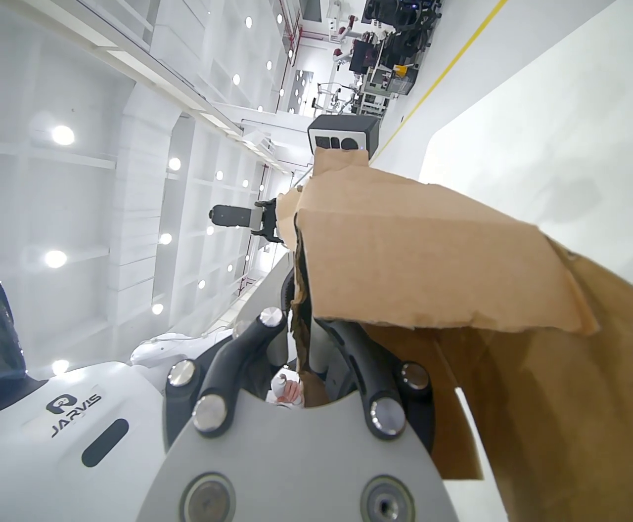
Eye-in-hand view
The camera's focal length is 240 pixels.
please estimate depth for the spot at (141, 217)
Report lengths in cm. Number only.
395.4
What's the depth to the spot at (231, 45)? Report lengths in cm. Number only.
441.2
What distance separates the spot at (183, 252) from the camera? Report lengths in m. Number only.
4.778
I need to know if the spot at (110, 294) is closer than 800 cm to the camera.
yes
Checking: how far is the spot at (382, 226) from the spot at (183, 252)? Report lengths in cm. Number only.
540.9
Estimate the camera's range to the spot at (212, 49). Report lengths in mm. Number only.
4038
